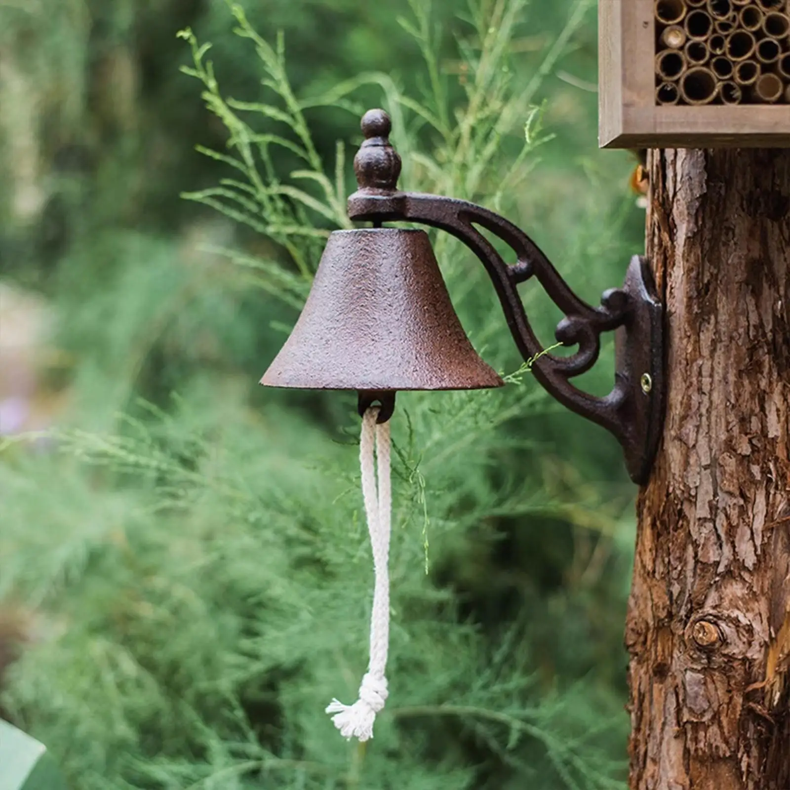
Estimate how far from the lens the bell mounting bracket at (529, 264) is. Round it. Spell it out. seventy-one centimetres
Estimate how far from the lens the frayed rope end is. Round it. Spell it out. sixty-nine centimetres
Estimate how far from the lens the cast iron bell at (379, 322) is. Round it. Spell it out. sixty-seven centimetres
Estimate how far from the lens the bell rim is. Round it. Spell it out. sixty-five centimetres
Estimate how far from the lens the bell finial knob is. Round it. Spell it out. sixty-nine centimetres
Estimate how far from the lens the surface at (644, 392) is. Round it. Spell it out. seventy-one centimetres
Where along the depth axis is the surface at (373, 302), counting from the camera? Round it. Spell it out. sixty-seven centimetres
What's the camera depth reading for the surface at (700, 322)? Round it. Spell it out. sixty-nine centimetres
